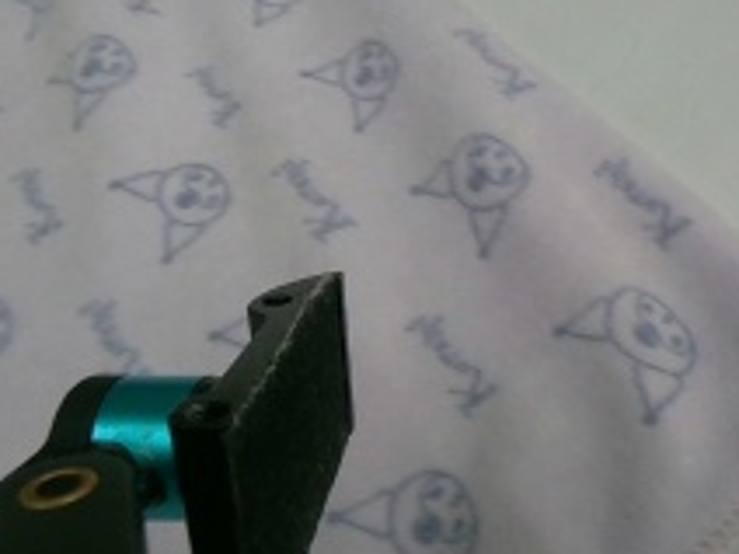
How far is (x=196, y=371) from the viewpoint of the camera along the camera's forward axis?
0.589 ft

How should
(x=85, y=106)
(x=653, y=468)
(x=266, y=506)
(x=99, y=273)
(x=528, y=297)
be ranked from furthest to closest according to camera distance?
(x=85, y=106) > (x=99, y=273) > (x=528, y=297) > (x=653, y=468) > (x=266, y=506)

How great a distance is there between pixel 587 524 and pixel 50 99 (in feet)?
0.638

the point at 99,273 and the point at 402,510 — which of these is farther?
the point at 99,273

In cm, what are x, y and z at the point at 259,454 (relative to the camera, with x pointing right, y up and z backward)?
(-1.1, -1.8, -7.8)

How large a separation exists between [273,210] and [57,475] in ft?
0.423

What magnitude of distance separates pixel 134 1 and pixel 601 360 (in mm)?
190

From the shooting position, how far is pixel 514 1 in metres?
0.221

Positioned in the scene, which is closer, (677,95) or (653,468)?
(653,468)

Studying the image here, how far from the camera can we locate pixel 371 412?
0.165m

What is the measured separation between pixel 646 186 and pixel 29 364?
152mm

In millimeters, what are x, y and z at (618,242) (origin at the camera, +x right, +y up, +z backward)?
(59, 8, -174)

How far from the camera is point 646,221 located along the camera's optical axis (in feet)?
0.573

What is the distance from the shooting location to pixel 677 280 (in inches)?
6.52

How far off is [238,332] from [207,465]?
110mm

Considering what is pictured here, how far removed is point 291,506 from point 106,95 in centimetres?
18.2

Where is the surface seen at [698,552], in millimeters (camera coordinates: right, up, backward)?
(63, -53, -136)

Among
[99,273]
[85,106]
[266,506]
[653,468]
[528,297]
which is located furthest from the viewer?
[85,106]

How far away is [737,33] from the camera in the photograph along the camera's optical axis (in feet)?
0.661

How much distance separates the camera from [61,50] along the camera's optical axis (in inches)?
9.92

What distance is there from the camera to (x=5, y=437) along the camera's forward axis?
0.180 m

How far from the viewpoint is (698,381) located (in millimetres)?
153

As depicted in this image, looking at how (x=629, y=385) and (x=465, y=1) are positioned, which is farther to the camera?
(x=465, y=1)
